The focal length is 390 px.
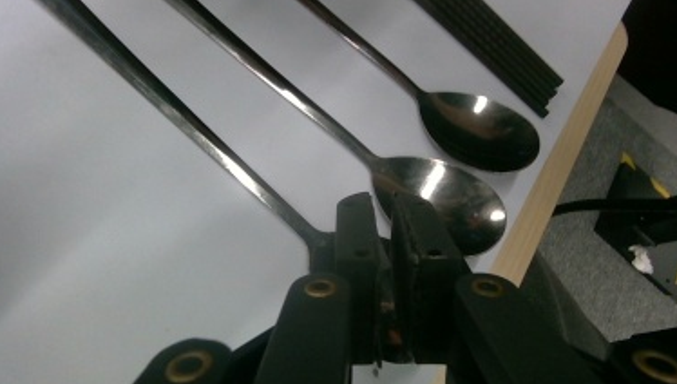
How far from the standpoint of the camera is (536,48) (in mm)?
208

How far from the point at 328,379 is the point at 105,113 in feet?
0.388

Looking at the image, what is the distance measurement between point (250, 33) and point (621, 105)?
5.685 ft

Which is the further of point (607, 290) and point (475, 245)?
point (607, 290)

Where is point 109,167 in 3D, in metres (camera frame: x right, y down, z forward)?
(-0.071, -0.008, 0.123)

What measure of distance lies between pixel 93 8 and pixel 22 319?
10.3 cm

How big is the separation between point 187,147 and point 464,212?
0.096 m

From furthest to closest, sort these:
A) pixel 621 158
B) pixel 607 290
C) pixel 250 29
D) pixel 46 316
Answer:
pixel 621 158, pixel 607 290, pixel 250 29, pixel 46 316

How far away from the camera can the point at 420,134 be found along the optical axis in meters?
0.165

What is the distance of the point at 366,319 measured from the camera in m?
0.075

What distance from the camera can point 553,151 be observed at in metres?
0.190

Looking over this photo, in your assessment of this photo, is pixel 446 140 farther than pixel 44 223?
Yes

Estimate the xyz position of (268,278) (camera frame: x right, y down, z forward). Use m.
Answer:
(-0.023, 0.028, 0.127)

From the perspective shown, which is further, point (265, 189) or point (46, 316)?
point (265, 189)

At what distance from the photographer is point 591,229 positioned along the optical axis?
1.248m

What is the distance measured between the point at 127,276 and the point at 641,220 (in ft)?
5.077

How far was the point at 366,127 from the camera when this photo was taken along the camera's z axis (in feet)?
0.518

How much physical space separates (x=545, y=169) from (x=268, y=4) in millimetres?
144

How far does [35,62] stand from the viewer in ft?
0.413

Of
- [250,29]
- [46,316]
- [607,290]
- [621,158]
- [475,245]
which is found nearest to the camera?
[46,316]

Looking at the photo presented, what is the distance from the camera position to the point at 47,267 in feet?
0.358

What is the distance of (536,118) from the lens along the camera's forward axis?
0.628 feet

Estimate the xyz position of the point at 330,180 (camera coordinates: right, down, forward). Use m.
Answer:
(-0.003, -0.004, 0.145)
